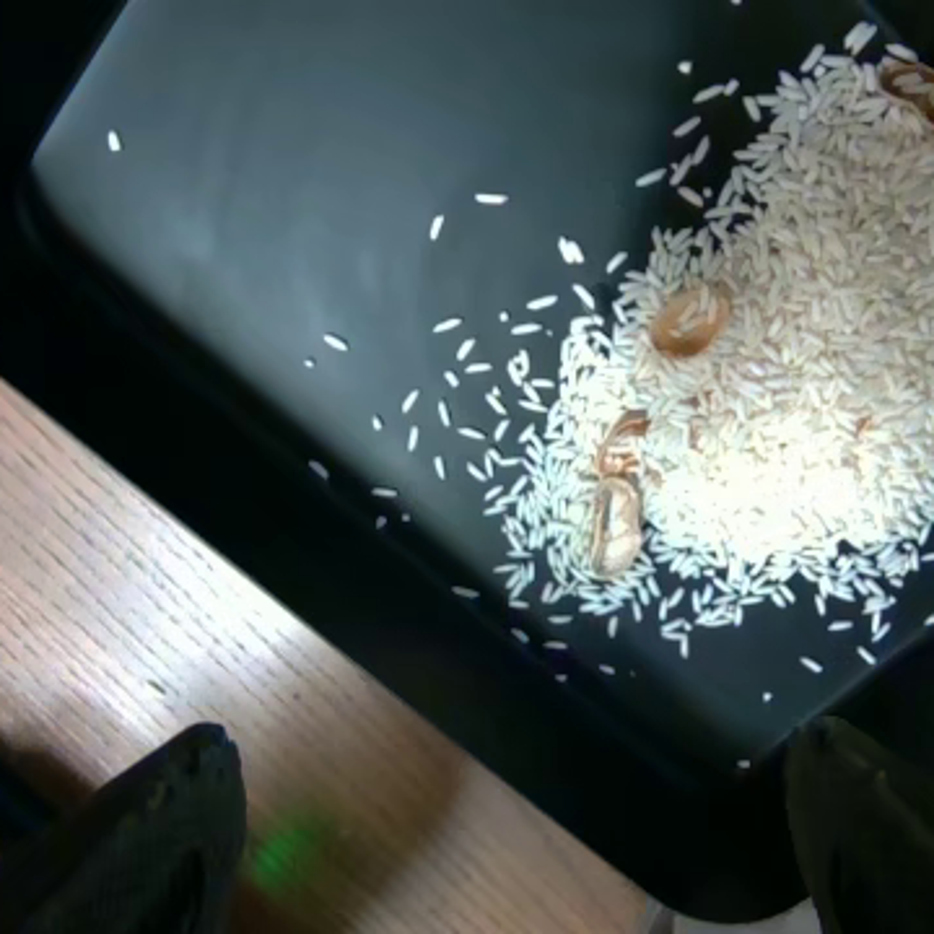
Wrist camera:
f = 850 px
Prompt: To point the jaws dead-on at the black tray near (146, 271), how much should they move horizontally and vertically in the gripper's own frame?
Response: 88 mm to the left and 25 mm up

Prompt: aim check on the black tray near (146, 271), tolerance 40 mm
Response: nope

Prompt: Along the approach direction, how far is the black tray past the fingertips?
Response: 136 mm

